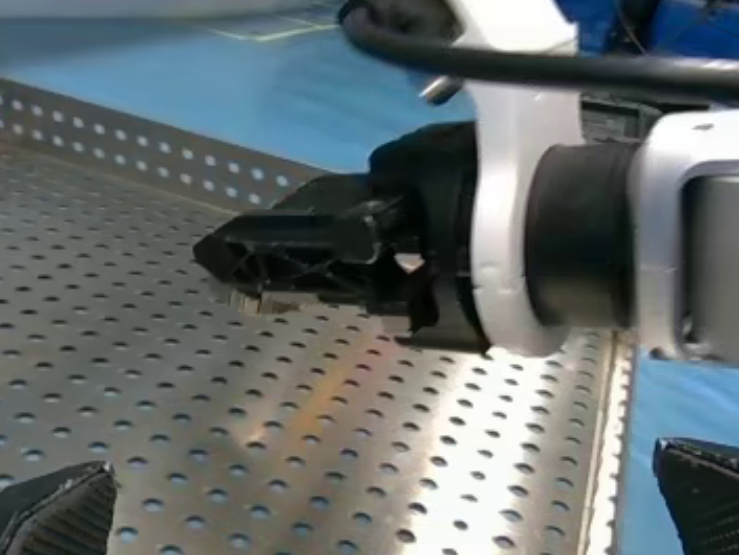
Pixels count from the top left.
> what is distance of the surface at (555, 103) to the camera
That's 0.204 m.
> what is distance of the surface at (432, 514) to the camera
That's 0.262 m.
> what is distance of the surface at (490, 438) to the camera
That's 0.307 m.
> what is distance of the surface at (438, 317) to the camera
That's 0.224 m.
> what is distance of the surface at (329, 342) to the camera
That's 0.346 m.
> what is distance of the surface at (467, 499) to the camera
That's 0.275 m.
